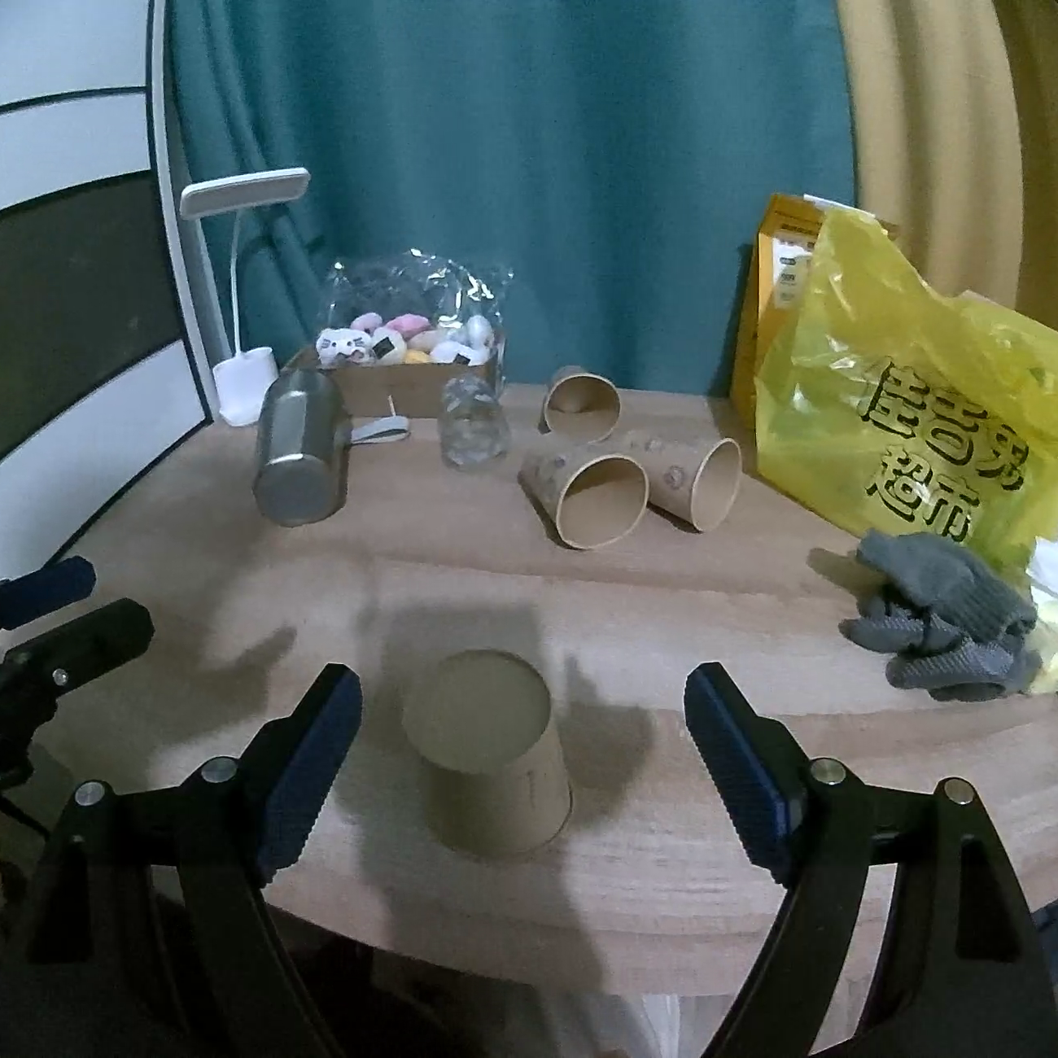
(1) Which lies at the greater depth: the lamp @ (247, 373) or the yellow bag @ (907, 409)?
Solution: lamp
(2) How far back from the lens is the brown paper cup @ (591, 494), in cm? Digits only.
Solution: 37.4
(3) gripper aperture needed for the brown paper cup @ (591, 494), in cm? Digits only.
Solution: 7.2
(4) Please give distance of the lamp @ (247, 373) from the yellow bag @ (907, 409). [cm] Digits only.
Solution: 73.5
